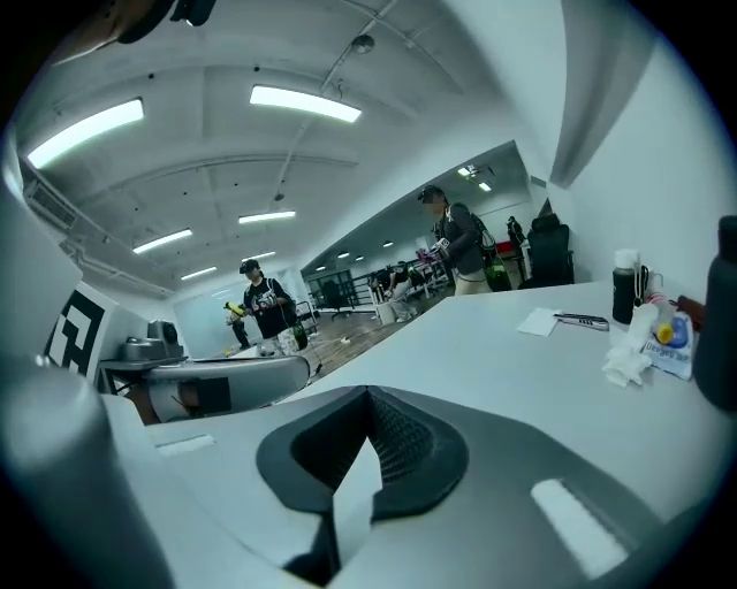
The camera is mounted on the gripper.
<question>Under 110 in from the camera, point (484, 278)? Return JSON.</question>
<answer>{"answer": true}</answer>
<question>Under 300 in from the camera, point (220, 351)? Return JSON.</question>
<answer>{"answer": true}</answer>
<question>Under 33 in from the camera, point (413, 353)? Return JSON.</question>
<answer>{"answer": true}</answer>
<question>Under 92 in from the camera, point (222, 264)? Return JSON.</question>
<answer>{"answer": false}</answer>
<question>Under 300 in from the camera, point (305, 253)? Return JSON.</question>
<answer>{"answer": true}</answer>
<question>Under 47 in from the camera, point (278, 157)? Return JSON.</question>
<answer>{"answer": false}</answer>
